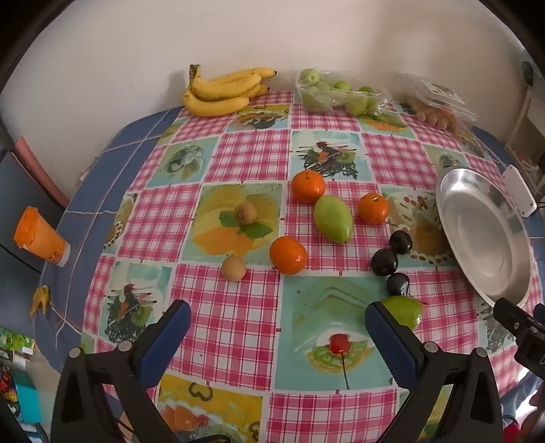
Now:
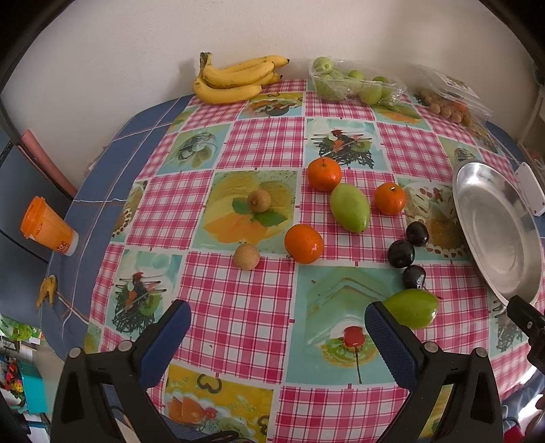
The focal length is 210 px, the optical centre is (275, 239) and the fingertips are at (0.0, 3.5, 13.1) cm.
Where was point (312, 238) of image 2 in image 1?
[296, 249]
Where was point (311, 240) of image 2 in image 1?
[294, 251]
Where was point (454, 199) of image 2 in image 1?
[437, 206]
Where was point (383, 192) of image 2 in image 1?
[366, 203]
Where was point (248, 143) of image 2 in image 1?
[235, 156]
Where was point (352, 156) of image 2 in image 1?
[336, 167]
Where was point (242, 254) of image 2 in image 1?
[229, 266]
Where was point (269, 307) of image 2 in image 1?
[256, 317]
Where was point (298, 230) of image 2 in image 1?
[282, 242]
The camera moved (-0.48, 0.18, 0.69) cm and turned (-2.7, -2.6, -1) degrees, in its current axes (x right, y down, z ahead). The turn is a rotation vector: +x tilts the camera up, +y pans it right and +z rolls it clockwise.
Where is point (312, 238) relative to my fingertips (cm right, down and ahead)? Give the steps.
In image 1: (296, 249)
Lens distortion: small
Without the rotation = (296, 249) rotated by (2.7, 2.6, 1) degrees = (306, 240)
Parallax in x = 306 - 312 = -6 px, too small to triangulate
Depth by eye ~ 18.0 cm
Right of the camera = (x - centre x) * depth / focal length = (312 - 275) * 18.0 / 210 = 3.2 cm
Down from the camera = (y - centre y) * depth / focal length = (238 - 239) * 18.0 / 210 = -0.1 cm
From the fingertips = (right, down, depth) - fingertips = (3.2, -0.1, 18.0) - (0.0, 3.5, 13.1) = (3.2, -3.6, 4.9) cm
Would the fingertips close on that exact spot? no
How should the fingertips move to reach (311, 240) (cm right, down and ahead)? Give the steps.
In image 1: (294, 251)
Lens distortion: small
Without the rotation = (294, 251) rotated by (2.7, 2.6, 1) degrees = (303, 242)
Parallax in x = 303 - 311 = -8 px, too small to triangulate
Depth by eye ~ 17.9 cm
Right of the camera = (x - centre x) * depth / focal length = (311 - 275) * 17.9 / 210 = 3.1 cm
Down from the camera = (y - centre y) * depth / focal length = (240 - 239) * 17.9 / 210 = 0.1 cm
From the fingertips = (right, down, depth) - fingertips = (3.1, 0.1, 17.9) - (0.0, 3.5, 13.1) = (3.1, -3.4, 4.8) cm
Would the fingertips close on that exact spot? no
